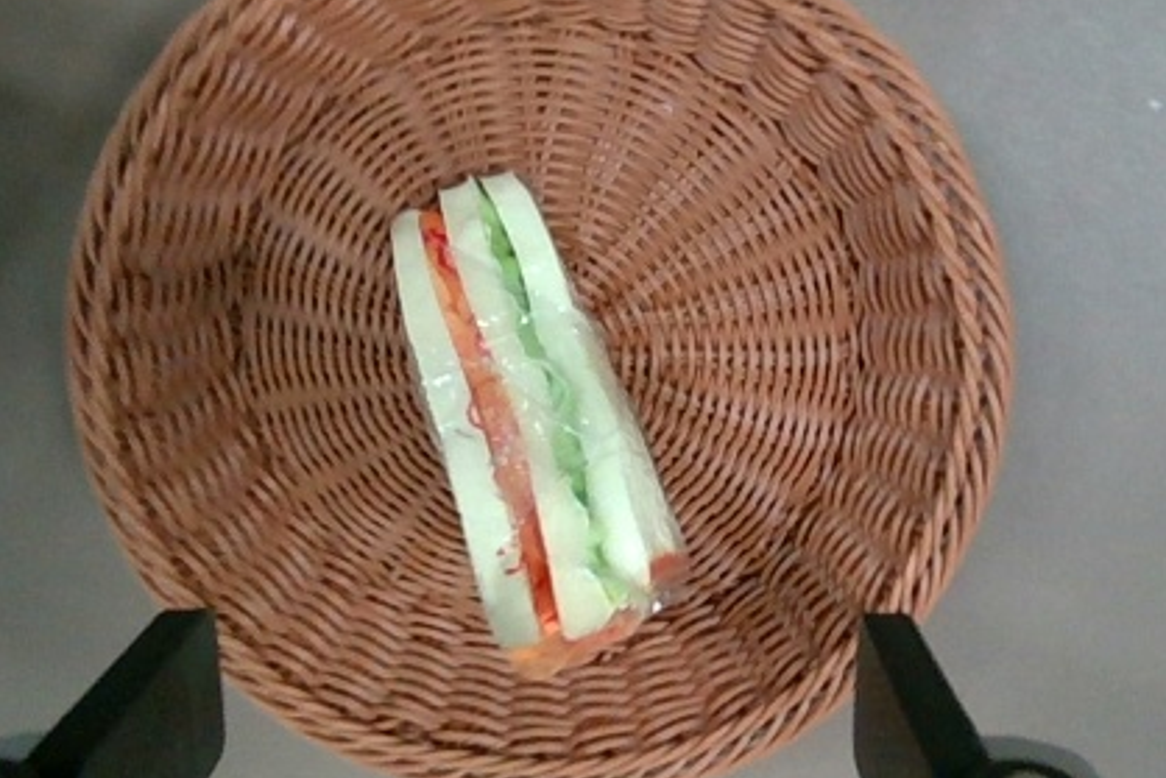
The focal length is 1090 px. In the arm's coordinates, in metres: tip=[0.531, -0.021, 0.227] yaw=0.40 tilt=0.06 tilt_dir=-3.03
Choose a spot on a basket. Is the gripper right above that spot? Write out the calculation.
Basket: at (746, 171)
Where the gripper would land: (606, 399)
Gap right in the picture ~ 0.042 m
Gap up in the picture ~ 0.058 m
Picture right, in the arm's axes = (cos(yaw), sin(yaw)) = (cos(0.40), sin(0.40)) = (0.921, 0.389)
Picture up, in the arm's axes = (-sin(yaw), cos(yaw)) = (-0.389, 0.921)
Move = gap right * picture right + gap up * picture up = 0.042 * (0.921, 0.389) + 0.058 * (-0.389, 0.921) = (0.016, 0.070) m
New position = tip + move = (0.531, -0.021) + (0.016, 0.070) = (0.547, 0.049) m
Distance to move = sqrt(0.016**2 + 0.070**2) = 0.072 m
Lined up (within 0.02 m)? 0.072 >= 0.02, so no
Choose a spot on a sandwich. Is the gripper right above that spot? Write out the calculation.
Sandwich: at (573, 539)
Where the gripper would land: (606, 399)
Gap right in the picture ~ -0.007 m
Gap up in the picture ~ -0.030 m
Picture right, in the arm's axes = (cos(yaw), sin(yaw)) = (cos(0.40), sin(0.40)) = (0.921, 0.389)
Picture up, in the arm's axes = (-sin(yaw), cos(yaw)) = (-0.389, 0.921)
Move = gap right * picture right + gap up * picture up = -0.007 * (0.921, 0.389) + (-0.030) * (-0.389, 0.921) = (0.005, -0.030) m
New position = tip + move = (0.531, -0.021) + (0.005, -0.030) = (0.536, -0.051) m
Distance to move = sqrt(0.005**2 + (-0.030)**2) = 0.030 m
Lined up (within 0.02 m)? 0.030 >= 0.02, so no
